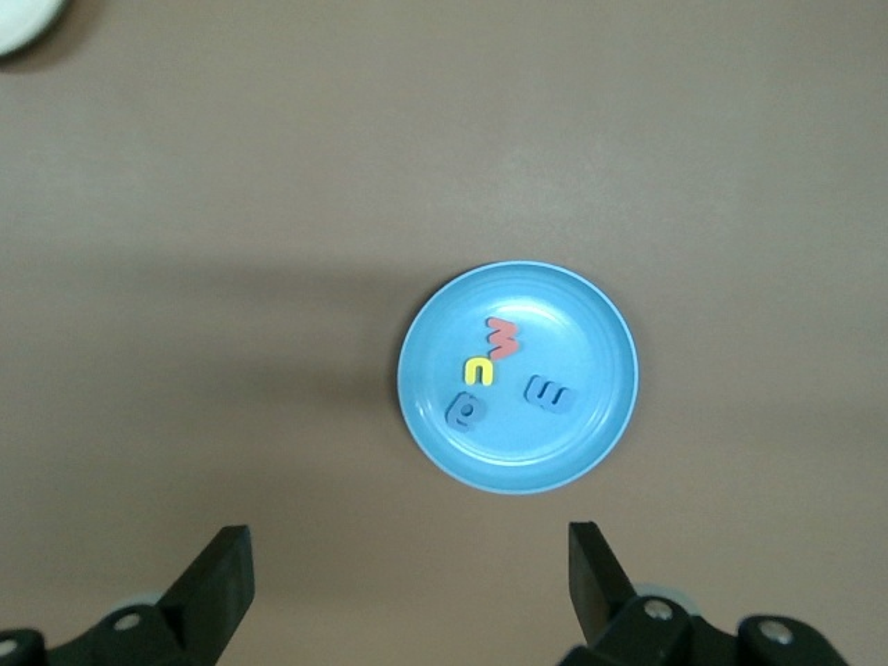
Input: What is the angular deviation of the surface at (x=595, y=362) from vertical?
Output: 77 deg
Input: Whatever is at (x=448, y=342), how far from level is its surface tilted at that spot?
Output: 10 deg
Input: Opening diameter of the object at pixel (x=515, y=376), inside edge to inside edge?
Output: 18.7 cm
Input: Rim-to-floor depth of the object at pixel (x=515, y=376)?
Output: 1.8 cm
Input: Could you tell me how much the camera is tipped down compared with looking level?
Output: 81 deg
